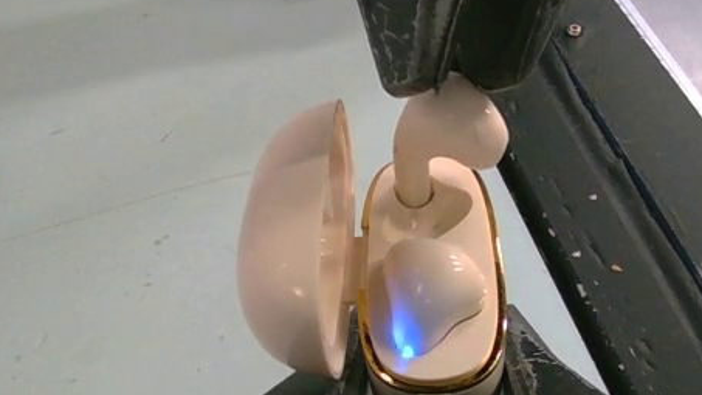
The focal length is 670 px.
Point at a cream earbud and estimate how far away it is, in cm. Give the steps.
Location: (451, 127)
Edges: (393, 164), (495, 108)
Apparent size = √((495 - 393)² + (164 - 108)²) = 116 px
True size ≈ 2.0 cm
Depth = focal length · true size / apparent size = 670 · 2.0 / 116 = 11.6 cm
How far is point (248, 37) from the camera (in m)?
0.43
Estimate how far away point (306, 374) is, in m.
0.10
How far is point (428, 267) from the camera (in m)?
0.10
